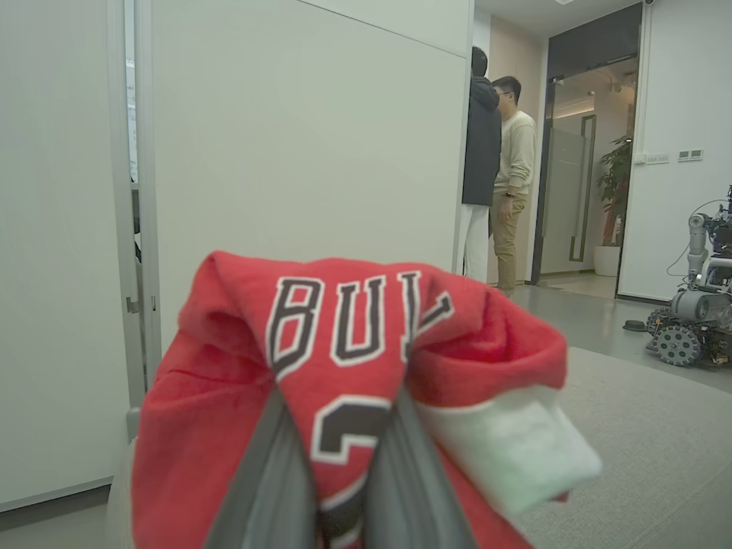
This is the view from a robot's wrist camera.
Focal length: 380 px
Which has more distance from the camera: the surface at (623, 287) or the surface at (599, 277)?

surface at (599, 277)

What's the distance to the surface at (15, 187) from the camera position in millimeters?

648

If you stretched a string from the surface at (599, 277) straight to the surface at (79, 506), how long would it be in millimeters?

4650

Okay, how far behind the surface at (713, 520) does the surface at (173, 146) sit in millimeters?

318

